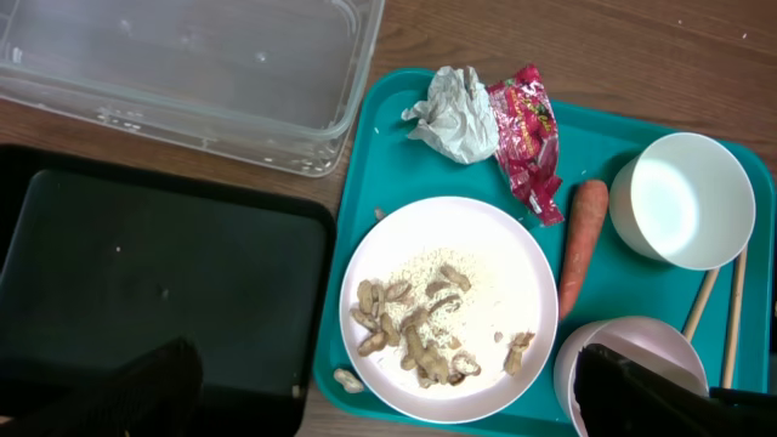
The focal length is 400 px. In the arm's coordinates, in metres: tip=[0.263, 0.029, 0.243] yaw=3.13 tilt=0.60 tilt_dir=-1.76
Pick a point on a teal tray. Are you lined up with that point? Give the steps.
Teal tray: pixel (401, 174)
Where the gripper would land if lowered vertically: (353, 297)
Gap right in the picture ≈ 0.041 m
Gap up in the picture ≈ 0.108 m
Picture right, in the arm's axes = (cos(yaw), sin(yaw)) = (cos(3.13), sin(3.13)) = (-1.000, 0.012)
Picture up, in the arm's axes = (-sin(yaw), cos(yaw)) = (-0.012, -1.000)
Move = gap right × picture right + gap up × picture up = 0.041 × (-1.000, 0.012) + 0.108 × (-0.012, -1.000) = (-0.042, -0.108) m
Goal = tip + move = (0.263, 0.029) + (-0.042, -0.108) = (0.221, -0.079) m
Length of the move = √((-0.042)² + (-0.108)²) = 0.116 m
Lined up (within 0.02 m)? 0.116 ≥ 0.02, so no
